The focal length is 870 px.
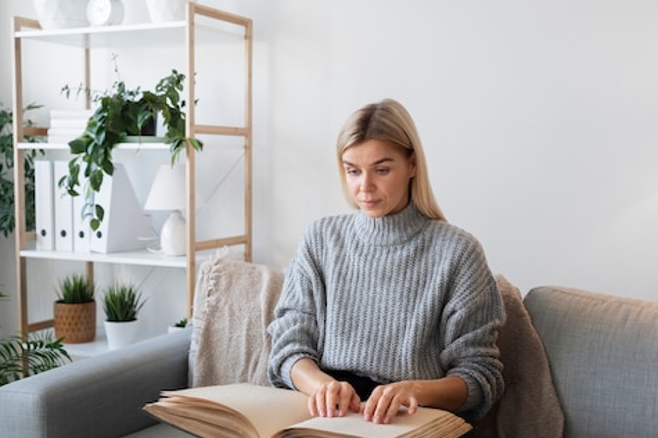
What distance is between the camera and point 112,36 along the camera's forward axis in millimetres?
2816

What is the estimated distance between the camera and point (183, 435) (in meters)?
1.92

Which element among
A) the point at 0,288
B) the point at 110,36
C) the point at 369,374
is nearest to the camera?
the point at 369,374

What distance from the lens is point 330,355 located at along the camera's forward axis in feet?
5.69

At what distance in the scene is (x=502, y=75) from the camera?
244 cm

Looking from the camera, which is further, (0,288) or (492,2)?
(0,288)

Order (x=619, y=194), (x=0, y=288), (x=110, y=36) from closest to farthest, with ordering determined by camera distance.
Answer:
(x=619, y=194) < (x=110, y=36) < (x=0, y=288)

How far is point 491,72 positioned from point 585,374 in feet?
3.38

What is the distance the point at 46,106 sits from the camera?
3198 millimetres

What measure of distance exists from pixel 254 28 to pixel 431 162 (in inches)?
29.1

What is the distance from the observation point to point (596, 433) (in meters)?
1.69

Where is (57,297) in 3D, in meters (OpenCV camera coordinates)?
(-1.01, 0.29, 3.27)

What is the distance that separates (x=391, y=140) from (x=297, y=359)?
1.55 ft

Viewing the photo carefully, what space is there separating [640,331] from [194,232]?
142cm

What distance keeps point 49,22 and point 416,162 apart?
165 cm

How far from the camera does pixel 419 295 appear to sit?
5.56ft

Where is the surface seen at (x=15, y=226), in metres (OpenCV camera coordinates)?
(-1.06, 0.03, 2.99)

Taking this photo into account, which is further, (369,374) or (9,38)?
(9,38)

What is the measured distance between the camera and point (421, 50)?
2.55 m

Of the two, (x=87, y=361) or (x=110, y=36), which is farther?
(x=110, y=36)

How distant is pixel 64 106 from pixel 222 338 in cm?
147

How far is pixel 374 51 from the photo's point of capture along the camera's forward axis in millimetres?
2612

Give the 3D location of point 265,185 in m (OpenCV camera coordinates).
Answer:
(-0.21, -0.11, 2.83)
